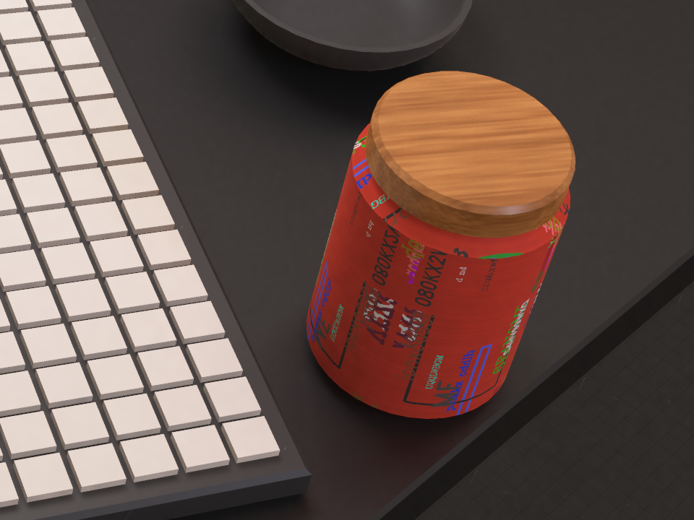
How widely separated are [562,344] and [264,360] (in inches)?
4.78

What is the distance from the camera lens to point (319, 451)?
79.4cm

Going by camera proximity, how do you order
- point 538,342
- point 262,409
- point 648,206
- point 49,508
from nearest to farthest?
point 49,508 < point 262,409 < point 538,342 < point 648,206

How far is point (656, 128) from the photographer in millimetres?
965

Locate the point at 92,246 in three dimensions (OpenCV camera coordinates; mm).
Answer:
(-95, -5, 820)

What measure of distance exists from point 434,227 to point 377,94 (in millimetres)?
204

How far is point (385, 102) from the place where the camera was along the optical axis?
76.5 centimetres

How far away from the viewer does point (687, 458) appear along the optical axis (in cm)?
210.5

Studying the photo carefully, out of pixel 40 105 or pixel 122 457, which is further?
pixel 40 105

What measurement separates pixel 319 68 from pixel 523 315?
201mm

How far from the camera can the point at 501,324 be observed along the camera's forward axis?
78.2 cm

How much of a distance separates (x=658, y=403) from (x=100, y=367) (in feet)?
4.69

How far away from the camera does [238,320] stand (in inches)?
32.76

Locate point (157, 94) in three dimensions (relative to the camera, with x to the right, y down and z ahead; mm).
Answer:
(-79, -69, 914)

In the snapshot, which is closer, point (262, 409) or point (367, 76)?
point (262, 409)

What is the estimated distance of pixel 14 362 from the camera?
0.77 meters

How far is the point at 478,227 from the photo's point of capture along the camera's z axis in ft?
2.44
